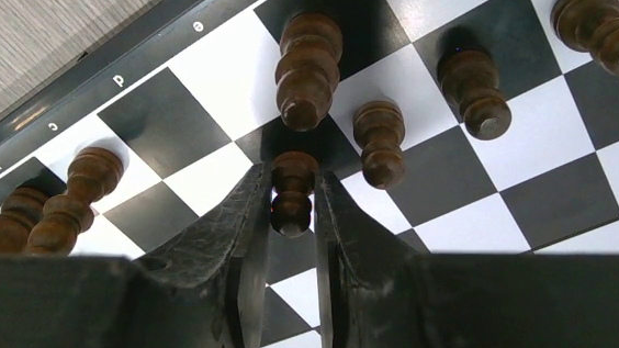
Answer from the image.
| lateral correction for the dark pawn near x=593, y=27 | Right |
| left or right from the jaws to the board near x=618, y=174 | Right |
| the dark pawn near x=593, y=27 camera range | 113 mm |
